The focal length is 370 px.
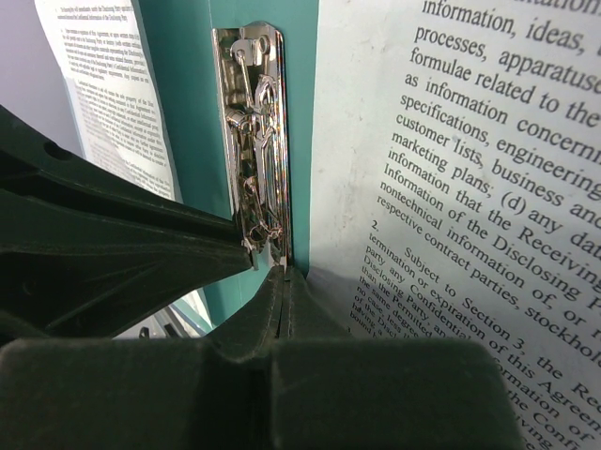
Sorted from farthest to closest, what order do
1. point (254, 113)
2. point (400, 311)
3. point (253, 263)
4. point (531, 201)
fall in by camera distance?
point (253, 263) > point (254, 113) > point (400, 311) > point (531, 201)

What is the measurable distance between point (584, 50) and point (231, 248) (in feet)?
0.422

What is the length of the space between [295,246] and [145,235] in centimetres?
5.5

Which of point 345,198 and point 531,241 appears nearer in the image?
point 531,241

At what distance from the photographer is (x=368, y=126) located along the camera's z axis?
91 millimetres

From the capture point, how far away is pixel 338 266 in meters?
0.120

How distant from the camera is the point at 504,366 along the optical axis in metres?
0.079

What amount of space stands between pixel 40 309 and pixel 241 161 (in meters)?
0.089

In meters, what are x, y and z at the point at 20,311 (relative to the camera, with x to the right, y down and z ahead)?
(-0.096, 0.029, 0.124)

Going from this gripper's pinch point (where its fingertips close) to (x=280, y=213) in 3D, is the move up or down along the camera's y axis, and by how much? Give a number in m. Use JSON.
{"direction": "up", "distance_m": 0.025}

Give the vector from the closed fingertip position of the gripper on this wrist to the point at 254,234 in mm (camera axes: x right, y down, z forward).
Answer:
(-14, -16, 5)

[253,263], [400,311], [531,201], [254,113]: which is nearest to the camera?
[531,201]

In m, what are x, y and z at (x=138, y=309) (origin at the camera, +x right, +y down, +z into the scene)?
(-0.068, 0.034, 0.152)

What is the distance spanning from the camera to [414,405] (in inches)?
1.18

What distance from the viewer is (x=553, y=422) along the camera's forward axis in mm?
73

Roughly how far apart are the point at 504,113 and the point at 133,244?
0.118m

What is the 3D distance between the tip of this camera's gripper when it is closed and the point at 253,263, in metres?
0.022

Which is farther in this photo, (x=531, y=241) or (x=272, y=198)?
(x=272, y=198)

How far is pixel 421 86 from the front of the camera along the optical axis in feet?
0.246

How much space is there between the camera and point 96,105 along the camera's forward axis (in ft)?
0.849

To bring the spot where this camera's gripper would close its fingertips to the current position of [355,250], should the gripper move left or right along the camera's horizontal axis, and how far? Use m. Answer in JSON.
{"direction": "right", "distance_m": 0.022}

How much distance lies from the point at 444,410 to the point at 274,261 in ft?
0.413

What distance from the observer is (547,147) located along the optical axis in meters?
0.059

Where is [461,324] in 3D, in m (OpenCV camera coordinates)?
(0.037, 0.023, 0.085)

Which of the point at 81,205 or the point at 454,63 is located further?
the point at 81,205

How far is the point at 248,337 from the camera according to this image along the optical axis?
0.263 feet

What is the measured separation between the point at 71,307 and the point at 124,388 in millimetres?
124
